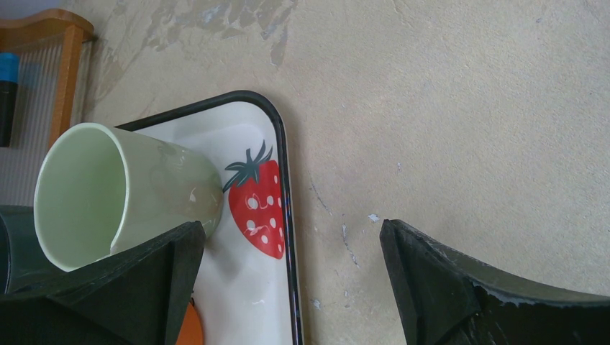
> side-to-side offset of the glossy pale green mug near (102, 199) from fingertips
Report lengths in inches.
left by 5.7 inches
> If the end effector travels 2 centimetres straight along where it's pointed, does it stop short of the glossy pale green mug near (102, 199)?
yep
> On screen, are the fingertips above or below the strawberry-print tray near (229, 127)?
below
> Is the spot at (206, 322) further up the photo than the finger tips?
nope
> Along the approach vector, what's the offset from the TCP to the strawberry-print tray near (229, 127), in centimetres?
11.4 centimetres
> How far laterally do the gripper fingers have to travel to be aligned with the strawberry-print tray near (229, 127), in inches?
left by 2.2 inches
